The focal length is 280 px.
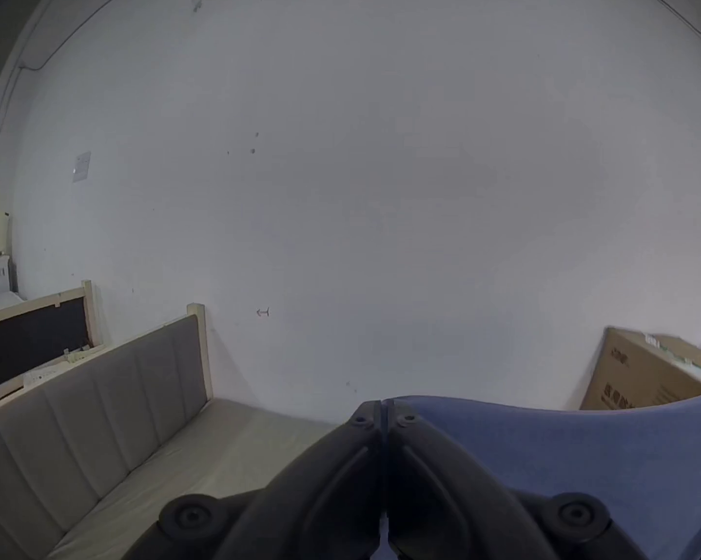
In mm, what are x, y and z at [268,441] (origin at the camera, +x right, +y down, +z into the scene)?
(-289, 536, 807)

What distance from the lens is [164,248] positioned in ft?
3.225

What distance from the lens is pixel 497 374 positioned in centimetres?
81.8

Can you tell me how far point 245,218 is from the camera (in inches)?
35.31

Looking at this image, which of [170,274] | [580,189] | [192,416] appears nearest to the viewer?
[580,189]

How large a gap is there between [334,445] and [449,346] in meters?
0.842

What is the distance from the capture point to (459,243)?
0.783 meters

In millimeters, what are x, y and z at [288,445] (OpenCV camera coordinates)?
(-218, 542, 800)

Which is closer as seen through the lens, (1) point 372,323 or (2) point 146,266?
(1) point 372,323

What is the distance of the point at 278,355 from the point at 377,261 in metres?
0.487

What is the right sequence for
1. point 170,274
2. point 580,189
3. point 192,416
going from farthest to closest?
point 170,274
point 192,416
point 580,189

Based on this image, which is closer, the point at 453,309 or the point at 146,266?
the point at 453,309

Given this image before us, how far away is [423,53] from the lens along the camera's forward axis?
0.701m

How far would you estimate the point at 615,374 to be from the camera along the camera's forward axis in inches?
24.23

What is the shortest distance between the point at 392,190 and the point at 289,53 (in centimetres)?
66.0

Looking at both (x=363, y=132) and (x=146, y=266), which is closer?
(x=363, y=132)

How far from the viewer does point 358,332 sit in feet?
2.902

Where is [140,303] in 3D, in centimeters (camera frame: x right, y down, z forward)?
(-97.7, 9.8, 105.5)

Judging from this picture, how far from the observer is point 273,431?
86.3 cm

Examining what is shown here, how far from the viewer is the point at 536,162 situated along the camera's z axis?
692 mm

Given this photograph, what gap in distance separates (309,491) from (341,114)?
93.4 centimetres

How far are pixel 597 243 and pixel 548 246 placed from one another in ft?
0.701

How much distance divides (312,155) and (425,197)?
0.378m
